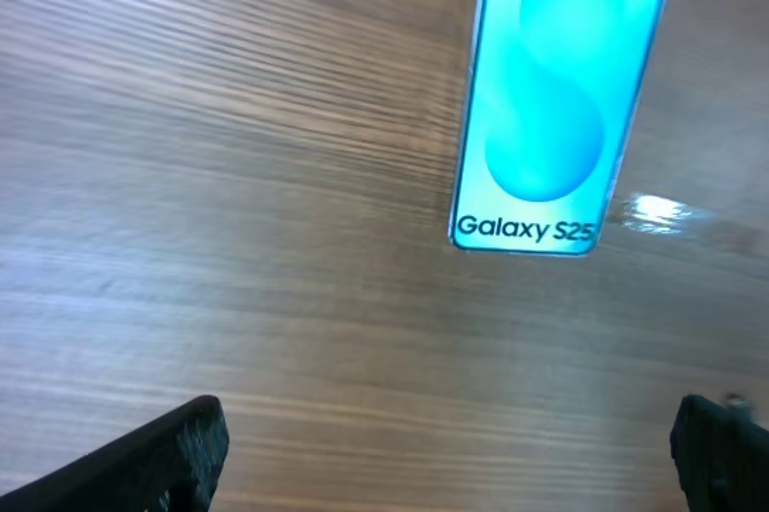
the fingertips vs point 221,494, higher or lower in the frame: higher
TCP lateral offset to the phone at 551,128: right by 4.1 centimetres
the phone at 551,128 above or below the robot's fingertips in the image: above
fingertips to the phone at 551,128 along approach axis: 12.3 centimetres
